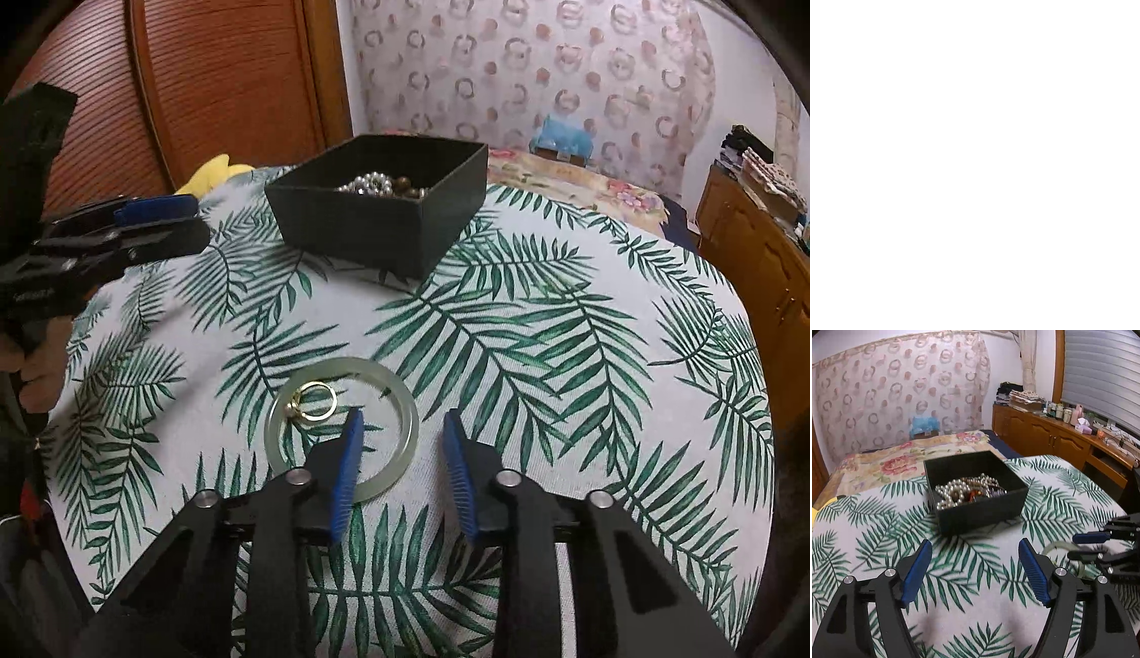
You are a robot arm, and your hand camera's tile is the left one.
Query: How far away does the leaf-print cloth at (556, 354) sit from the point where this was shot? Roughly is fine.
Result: Close to 15cm.
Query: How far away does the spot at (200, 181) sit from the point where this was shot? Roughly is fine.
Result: Close to 55cm.
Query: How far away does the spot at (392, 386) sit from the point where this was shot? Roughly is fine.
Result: Close to 15cm.
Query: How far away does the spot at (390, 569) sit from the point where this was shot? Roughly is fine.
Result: Close to 10cm.
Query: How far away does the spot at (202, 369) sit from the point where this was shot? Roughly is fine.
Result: Close to 17cm.
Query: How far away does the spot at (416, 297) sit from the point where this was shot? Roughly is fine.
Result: Close to 18cm.
